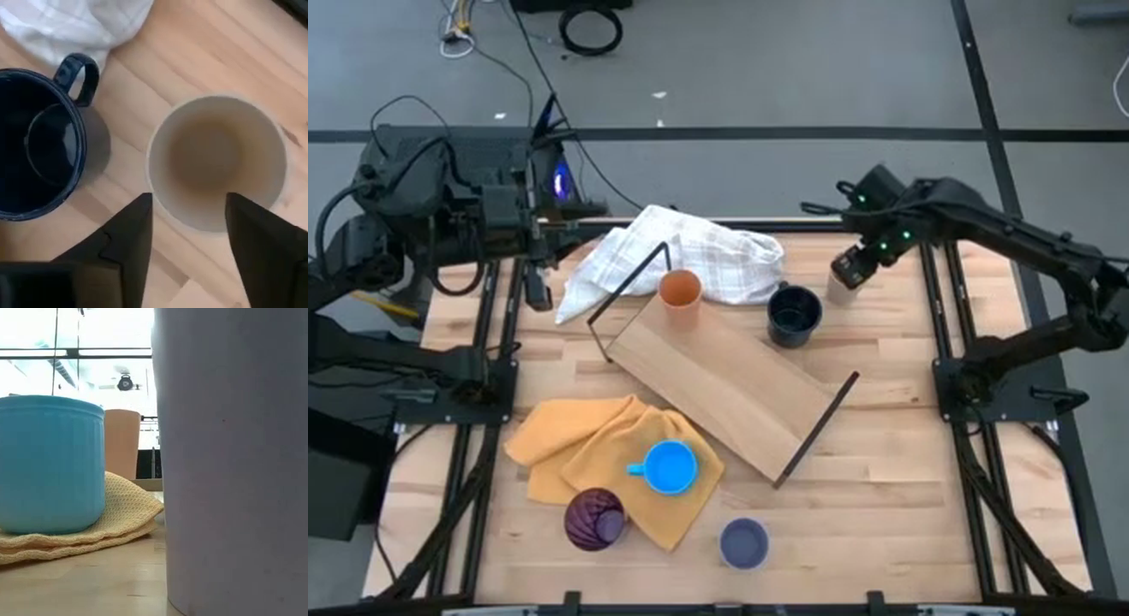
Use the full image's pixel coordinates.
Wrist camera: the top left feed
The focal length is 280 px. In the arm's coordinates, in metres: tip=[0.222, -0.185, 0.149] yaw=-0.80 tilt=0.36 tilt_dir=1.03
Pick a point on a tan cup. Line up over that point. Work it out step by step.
Tan cup: pixel (217, 162)
Going straight down, the gripper lands at: (194, 172)
Error right in the image ~ 0.020 m
Error up in the image ~ 0.009 m
Image right, in the arm's axes = (cos(yaw), sin(yaw)) = (cos(-0.80), sin(-0.80)) = (0.697, -0.717)
Image up, in the arm's axes = (-sin(yaw), cos(yaw)) = (0.717, 0.697)
Move = error right * image right + error up * image up = 0.020 * (0.697, -0.717) + 0.009 * (0.717, 0.697) = (0.020, -0.008) m
New position = tip + move = (0.222, -0.185) + (0.020, -0.008) = (0.242, -0.193) m
Length of the move = sqrt(0.020**2 + (-0.008)**2) = 0.022 m
Lined up already (within 0.02 m)? 0.022 >= 0.02, so no
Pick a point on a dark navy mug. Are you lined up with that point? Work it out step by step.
Dark navy mug: pixel (15, 145)
Going straight down, the gripper lands at: (194, 172)
Error right in the image ~ -0.163 m
Error up in the image ~ 0.024 m
Image right, in the arm's axes = (cos(yaw), sin(yaw)) = (cos(-0.80), sin(-0.80)) = (0.697, -0.717)
Image up, in the arm's axes = (-sin(yaw), cos(yaw)) = (0.717, 0.697)
Move = error right * image right + error up * image up = -0.163 * (0.697, -0.717) + 0.024 * (0.717, 0.697) = (-0.096, 0.134) m
New position = tip + move = (0.222, -0.185) + (-0.096, 0.134) = (0.126, -0.051) m
Length of the move = sqrt((-0.096)**2 + 0.134**2) = 0.165 m
Lined up (within 0.02 m)? 0.165 >= 0.02, so no
